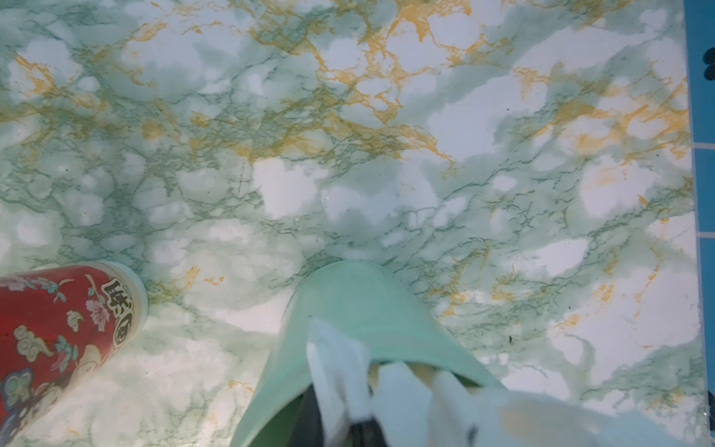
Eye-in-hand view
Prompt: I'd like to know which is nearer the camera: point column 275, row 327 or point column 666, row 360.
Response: point column 275, row 327

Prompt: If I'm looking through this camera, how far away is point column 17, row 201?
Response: approx. 21.9 cm

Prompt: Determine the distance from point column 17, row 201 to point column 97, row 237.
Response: approx. 5.9 cm

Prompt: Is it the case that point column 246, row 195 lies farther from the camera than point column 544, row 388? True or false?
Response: false

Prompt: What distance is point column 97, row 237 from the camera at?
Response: approx. 22.7 cm

